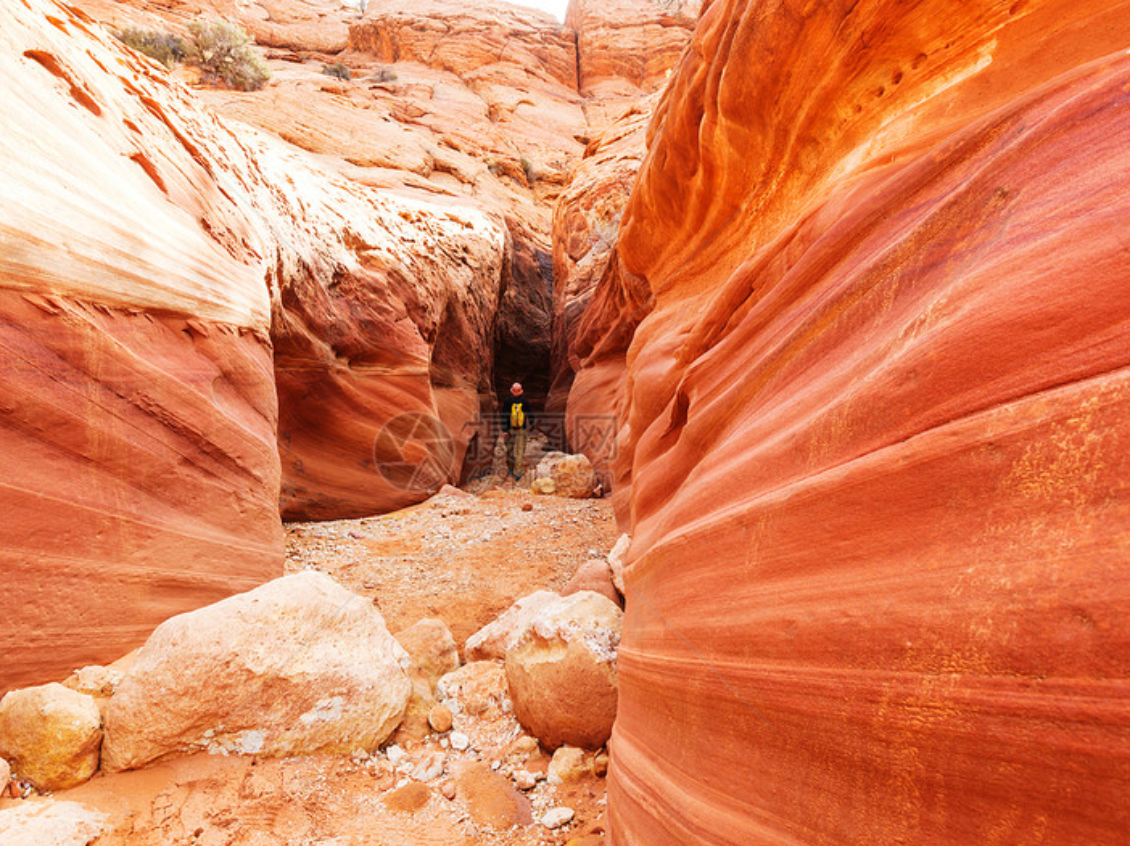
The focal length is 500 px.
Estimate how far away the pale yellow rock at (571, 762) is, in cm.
221.3
